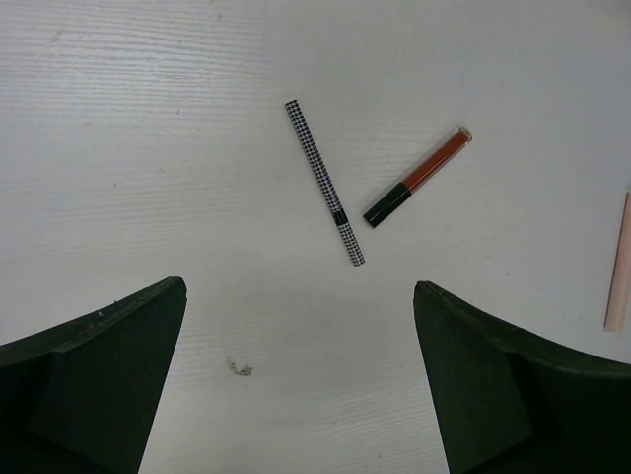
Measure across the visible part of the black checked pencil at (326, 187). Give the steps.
Actual size ≈ 12.9 cm
Opposite edges: (289, 101), (360, 264)
Size in the image = √((360 - 289)² + (264 - 101)²) = 178 px
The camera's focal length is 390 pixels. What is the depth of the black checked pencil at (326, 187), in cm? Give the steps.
Depth = focal length · actual size / size in the image = 390 · 12.9 / 178 = 28.3 cm
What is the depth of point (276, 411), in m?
0.30
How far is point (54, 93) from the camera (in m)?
0.24
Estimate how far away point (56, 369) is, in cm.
7.6
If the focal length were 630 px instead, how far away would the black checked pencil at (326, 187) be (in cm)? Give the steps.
Depth = focal length · actual size / size in the image = 630 · 12.9 / 178 = 45.7 cm
